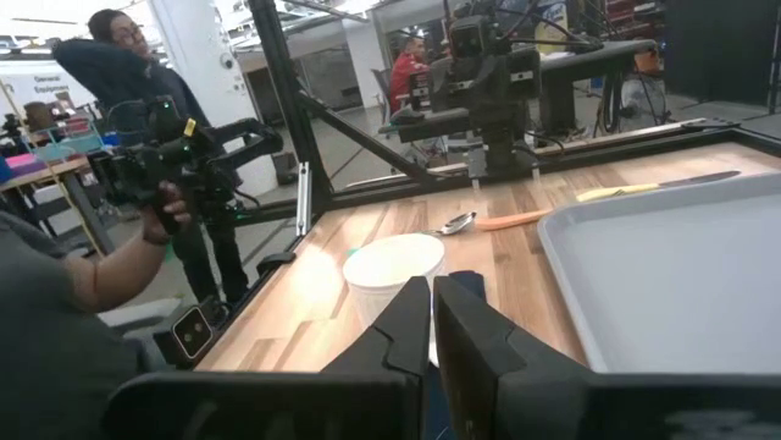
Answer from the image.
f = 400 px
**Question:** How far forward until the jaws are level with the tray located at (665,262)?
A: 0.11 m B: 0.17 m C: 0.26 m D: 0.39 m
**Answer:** C: 0.26 m

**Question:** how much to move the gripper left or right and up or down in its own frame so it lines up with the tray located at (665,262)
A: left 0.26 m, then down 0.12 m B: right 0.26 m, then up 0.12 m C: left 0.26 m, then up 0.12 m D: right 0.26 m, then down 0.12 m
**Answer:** D: right 0.26 m, then down 0.12 m

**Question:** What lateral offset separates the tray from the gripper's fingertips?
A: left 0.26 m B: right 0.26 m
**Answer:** B: right 0.26 m

